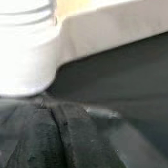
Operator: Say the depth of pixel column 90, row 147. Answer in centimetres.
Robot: 6.6
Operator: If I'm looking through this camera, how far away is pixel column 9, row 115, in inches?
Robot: 4.2
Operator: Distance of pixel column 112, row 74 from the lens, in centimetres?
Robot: 14.6
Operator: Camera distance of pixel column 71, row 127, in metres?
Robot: 0.072
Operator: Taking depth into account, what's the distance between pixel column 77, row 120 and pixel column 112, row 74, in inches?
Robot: 2.9
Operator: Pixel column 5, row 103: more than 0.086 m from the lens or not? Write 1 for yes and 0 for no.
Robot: 1
